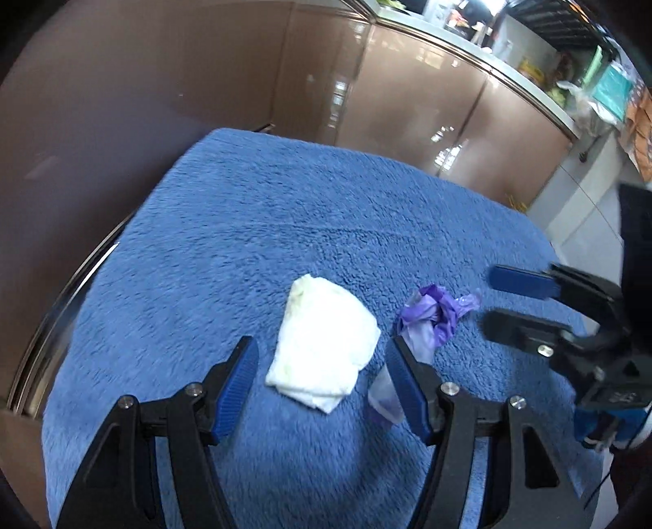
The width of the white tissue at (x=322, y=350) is 5 centimeters.
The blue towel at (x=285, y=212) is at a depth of 19 centimeters.
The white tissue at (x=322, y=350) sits 12 centimeters from the camera.
